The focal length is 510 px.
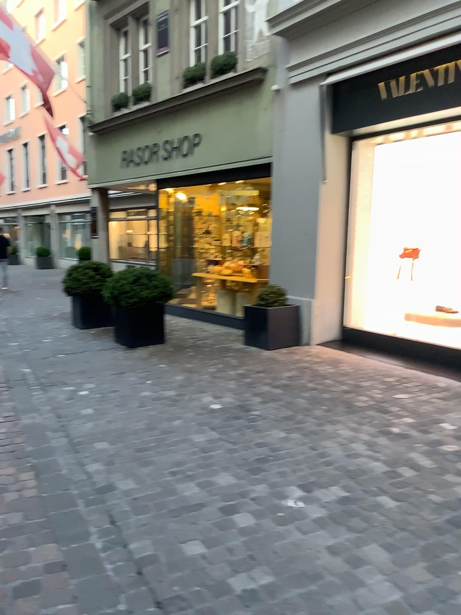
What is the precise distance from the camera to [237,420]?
3756 millimetres

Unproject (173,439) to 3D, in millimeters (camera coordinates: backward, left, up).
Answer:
(-3395, 376, -921)

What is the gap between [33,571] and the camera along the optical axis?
6.64ft

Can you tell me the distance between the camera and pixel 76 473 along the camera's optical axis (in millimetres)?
2898

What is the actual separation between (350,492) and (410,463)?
1.79 ft

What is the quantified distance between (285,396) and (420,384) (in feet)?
4.06

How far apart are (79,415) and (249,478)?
1.60 meters

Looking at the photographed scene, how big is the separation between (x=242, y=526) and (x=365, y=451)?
1.14 meters

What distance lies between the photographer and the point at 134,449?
3.23m

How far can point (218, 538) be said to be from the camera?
7.45 ft

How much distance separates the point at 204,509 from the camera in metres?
2.52

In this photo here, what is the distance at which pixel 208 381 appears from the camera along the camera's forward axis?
470cm

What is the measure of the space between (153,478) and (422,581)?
1.46 meters

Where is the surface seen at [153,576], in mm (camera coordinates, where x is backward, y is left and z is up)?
(-2020, 299, -1088)

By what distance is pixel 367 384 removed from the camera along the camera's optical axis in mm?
4547

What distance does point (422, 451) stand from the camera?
10.4 ft

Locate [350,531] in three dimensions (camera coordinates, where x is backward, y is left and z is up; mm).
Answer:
(-2324, -549, -1045)
